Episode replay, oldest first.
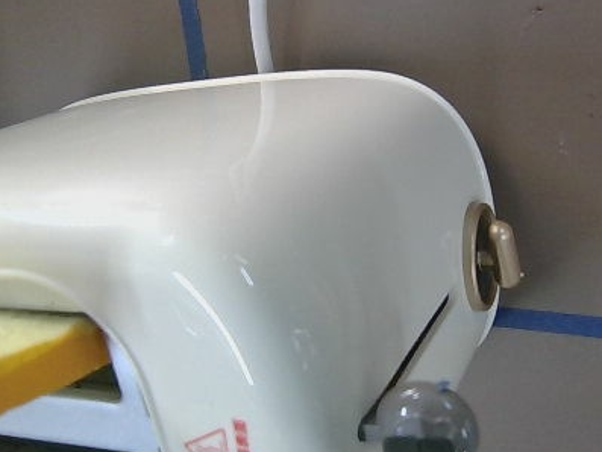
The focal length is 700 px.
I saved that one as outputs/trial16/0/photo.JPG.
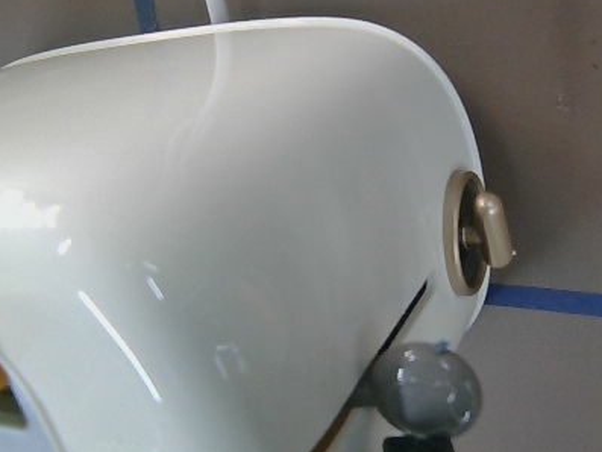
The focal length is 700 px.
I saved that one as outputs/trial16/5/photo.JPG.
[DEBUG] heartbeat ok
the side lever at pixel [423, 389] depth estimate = 15.7 centimeters
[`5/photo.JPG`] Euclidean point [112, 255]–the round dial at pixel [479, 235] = 12.2 centimeters
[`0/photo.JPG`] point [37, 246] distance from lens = 17.1 centimeters
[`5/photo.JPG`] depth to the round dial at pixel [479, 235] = 21.2 centimeters
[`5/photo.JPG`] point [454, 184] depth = 20.7 centimeters
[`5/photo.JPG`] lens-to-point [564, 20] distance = 21.5 centimeters
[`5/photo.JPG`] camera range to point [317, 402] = 14.5 centimeters
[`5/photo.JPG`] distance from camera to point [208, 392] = 12.7 centimeters
